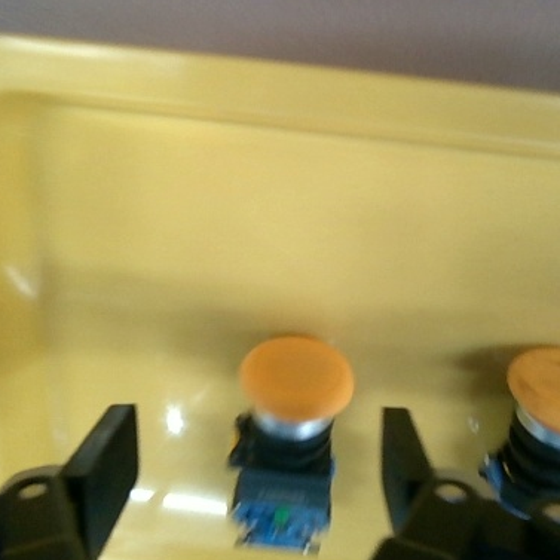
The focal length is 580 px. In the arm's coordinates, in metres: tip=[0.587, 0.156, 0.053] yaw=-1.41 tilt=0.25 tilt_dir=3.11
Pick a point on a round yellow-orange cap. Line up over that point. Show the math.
Round yellow-orange cap: pixel (296, 379)
Going straight down, the gripper lands at: (275, 354)
Gap right in the image ≈ 0.007 m
Gap up in the image ≈ -0.005 m
Image right, in the arm's axes = (cos(yaw), sin(yaw)) = (cos(-1.41), sin(-1.41)) = (0.160, -0.987)
Image up, in the arm's axes = (-sin(yaw), cos(yaw)) = (0.987, 0.160)
Move = gap right × image right + gap up × image up = 0.007 × (0.160, -0.987) + (-0.005) × (0.987, 0.160) = (-0.004, -0.008) m
Goal = tip + move = (0.587, 0.156) + (-0.004, -0.008) = (0.583, 0.148) m
Distance to move = √((-0.004)² + (-0.008)²) = 0.009 m
Already lined up (within 0.02 m)? 0.009 < 0.02, so yes
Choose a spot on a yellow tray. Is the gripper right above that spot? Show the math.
Yellow tray: pixel (128, 216)
Going straight down, the gripper lands at: (275, 354)
Gap right in the image ≈ -0.051 m
Gap up in the image ≈ 0.047 m
Image right, in the arm's axes = (cos(yaw), sin(yaw)) = (cos(-1.41), sin(-1.41)) = (0.160, -0.987)
Image up, in the arm's axes = (-sin(yaw), cos(yaw)) = (0.987, 0.160)
Move = gap right × image right + gap up × image up = -0.051 × (0.160, -0.987) + 0.047 × (0.987, 0.160) = (0.038, 0.058) m
Goal = tip + move = (0.587, 0.156) + (0.038, 0.058) = (0.625, 0.214) m
Distance to move = √(0.038² + 0.058²) = 0.069 m
Lined up (within 0.02 m)? 0.069 ≥ 0.02, so no
